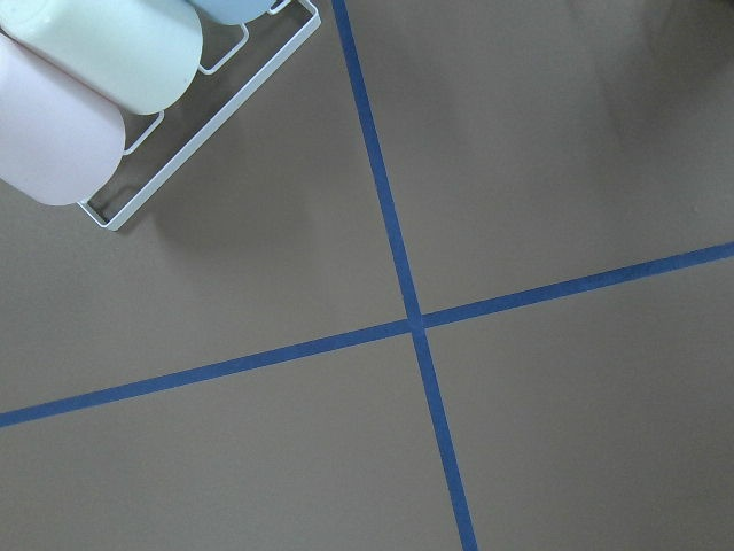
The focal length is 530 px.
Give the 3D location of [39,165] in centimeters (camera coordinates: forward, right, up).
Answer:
(31.4, -19.4, 6.7)

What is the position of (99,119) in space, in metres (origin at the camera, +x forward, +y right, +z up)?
(0.327, -0.165, 0.098)

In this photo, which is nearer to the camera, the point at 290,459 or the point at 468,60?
the point at 290,459

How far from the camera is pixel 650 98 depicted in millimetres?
442

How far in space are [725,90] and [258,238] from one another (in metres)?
0.404

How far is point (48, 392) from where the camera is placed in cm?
42.6

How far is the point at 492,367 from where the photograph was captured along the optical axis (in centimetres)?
40.8

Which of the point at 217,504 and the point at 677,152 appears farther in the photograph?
the point at 677,152

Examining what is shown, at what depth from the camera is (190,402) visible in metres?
0.417

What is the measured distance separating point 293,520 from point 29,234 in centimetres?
32.2

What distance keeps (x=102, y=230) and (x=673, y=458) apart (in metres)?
0.481

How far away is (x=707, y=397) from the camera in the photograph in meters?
0.393

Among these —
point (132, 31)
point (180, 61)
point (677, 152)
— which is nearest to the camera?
point (132, 31)

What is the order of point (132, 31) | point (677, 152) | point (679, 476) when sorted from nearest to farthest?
1. point (132, 31)
2. point (679, 476)
3. point (677, 152)

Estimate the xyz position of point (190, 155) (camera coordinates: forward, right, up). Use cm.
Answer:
(45.6, -15.1, 10.5)

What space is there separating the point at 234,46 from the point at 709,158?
15.74 inches

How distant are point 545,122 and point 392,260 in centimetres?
17.2

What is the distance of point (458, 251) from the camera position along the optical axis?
0.427 m

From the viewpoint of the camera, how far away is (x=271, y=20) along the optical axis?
17.95 inches

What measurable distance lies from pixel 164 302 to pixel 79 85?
178 millimetres

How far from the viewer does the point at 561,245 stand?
42.3cm

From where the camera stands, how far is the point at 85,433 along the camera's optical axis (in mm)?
418

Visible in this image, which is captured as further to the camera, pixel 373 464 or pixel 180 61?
pixel 373 464
